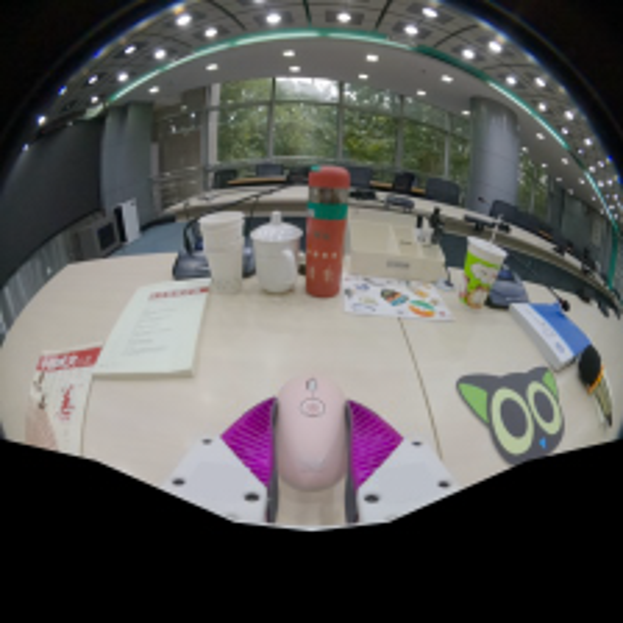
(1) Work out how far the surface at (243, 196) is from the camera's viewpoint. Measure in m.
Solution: 1.584 meters
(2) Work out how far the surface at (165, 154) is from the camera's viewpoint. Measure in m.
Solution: 3.609 meters
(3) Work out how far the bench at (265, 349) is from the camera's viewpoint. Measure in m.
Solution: 0.320 meters
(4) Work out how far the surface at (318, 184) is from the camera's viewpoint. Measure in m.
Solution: 0.334 meters
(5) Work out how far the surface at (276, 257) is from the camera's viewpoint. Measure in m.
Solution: 0.383 meters
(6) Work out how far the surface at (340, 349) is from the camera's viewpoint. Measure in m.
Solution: 0.326 meters
